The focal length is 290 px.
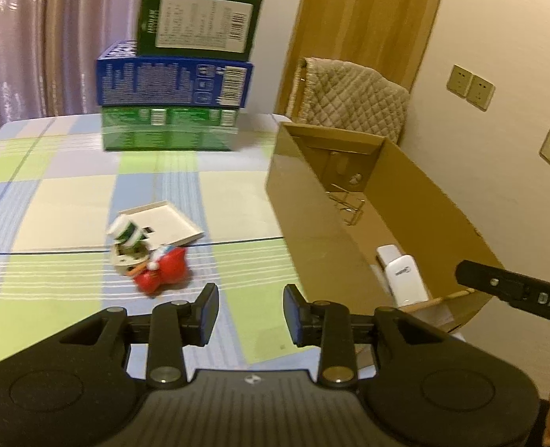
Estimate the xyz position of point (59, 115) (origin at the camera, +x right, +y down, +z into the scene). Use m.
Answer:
(-1.084, -0.551, 1.129)

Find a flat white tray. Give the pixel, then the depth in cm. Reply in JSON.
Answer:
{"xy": [169, 222], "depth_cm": 40.0}

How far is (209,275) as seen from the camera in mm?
354

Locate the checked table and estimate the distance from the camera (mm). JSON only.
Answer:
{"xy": [42, 204], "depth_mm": 356}

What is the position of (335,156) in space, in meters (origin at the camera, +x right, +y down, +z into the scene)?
(0.105, -0.116, 0.497)

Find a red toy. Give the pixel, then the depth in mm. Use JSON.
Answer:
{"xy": [161, 273], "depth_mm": 302}

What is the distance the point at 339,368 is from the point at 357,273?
0.644 ft

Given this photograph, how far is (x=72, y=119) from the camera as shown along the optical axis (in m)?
0.564

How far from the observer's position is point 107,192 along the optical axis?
41.7 cm

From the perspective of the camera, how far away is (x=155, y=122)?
488mm

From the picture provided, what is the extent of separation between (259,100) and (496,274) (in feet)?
2.861

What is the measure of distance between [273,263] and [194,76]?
34.4 centimetres

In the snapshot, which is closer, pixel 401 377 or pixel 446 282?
pixel 401 377

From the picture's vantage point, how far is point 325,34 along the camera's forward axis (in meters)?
0.670

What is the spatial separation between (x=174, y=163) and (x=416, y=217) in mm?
435

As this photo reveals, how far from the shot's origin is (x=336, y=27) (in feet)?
2.186

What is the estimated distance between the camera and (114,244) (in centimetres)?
31.9

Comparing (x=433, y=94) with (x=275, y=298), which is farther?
(x=433, y=94)

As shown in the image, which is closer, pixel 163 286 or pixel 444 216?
pixel 163 286

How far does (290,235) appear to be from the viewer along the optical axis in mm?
408
